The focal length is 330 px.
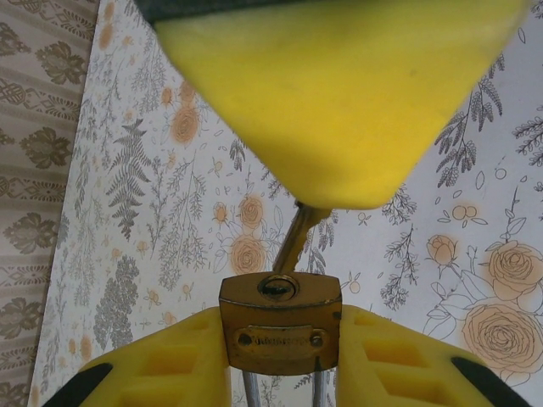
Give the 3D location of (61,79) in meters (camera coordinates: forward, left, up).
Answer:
(0.540, 0.352, 0.206)

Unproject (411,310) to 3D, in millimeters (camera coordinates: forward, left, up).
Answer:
(219, -91, -71)

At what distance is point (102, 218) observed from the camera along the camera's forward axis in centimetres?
45.6

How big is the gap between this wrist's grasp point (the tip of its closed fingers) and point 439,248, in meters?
0.159

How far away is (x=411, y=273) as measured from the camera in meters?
0.221

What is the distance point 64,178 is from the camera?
1.856ft

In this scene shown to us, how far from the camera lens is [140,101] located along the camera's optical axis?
17.02 inches

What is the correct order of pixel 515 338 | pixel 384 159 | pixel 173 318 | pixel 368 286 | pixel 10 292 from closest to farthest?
pixel 384 159 < pixel 515 338 < pixel 368 286 < pixel 173 318 < pixel 10 292

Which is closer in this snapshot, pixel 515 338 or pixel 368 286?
pixel 515 338

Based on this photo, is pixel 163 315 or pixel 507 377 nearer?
pixel 507 377

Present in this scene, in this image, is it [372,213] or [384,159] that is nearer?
[384,159]

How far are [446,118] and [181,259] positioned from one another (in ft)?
1.133

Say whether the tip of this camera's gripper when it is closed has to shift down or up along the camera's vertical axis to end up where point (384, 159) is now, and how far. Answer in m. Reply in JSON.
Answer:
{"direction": "up", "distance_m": 0.040}

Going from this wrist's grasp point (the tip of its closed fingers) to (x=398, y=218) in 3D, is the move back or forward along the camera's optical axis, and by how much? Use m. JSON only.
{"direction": "forward", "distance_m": 0.136}

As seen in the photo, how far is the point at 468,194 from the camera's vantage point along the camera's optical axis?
0.207 meters

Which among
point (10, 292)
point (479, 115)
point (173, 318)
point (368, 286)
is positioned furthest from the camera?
point (10, 292)

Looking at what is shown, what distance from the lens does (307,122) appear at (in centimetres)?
3.9

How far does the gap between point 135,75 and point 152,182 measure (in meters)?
0.163

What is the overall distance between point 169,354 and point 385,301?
189mm

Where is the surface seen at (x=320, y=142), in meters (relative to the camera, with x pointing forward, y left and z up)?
(0.042, -0.006, 0.008)

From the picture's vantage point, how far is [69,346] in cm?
47.2

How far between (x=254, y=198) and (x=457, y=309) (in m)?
0.180

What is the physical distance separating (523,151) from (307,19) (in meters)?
0.218

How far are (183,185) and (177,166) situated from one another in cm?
2.5

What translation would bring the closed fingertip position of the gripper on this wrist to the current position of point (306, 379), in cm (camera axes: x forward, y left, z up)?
(16.3, -2.3, -10.3)

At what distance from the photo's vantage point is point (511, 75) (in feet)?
0.657

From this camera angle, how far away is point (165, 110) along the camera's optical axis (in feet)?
1.306
